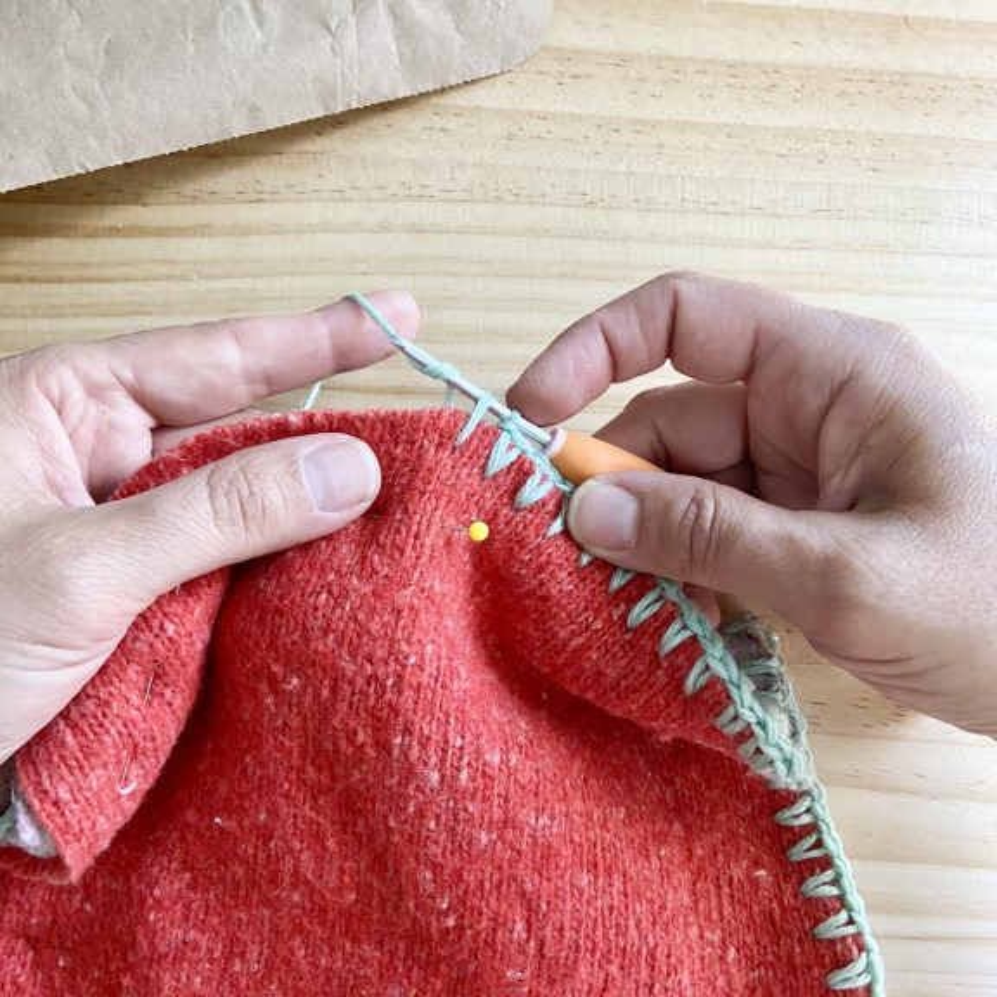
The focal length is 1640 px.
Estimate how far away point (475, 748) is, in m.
0.38
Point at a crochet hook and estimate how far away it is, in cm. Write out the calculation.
Position in the image: (549, 443)
Endpoints: (348, 295), (660, 468)
Apparent size = √((660 − 348)² + (468 − 295)²) = 357 px
Physical size ≈ 8.5 cm
Depth = focal length × physical size / apparent size = 1640 × 8.5 / 357 = 39.0 cm
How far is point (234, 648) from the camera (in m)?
0.39
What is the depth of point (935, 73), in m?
0.47
